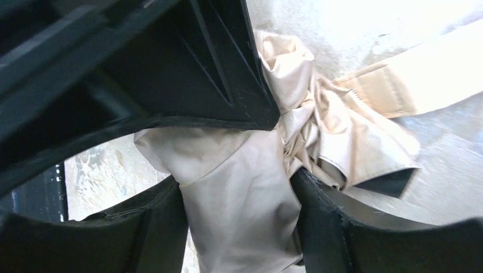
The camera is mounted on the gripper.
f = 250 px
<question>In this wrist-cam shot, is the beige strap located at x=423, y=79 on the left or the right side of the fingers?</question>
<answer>Right, judging by the image.</answer>
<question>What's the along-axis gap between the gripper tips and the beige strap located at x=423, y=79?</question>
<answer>Close to 31 millimeters.</answer>
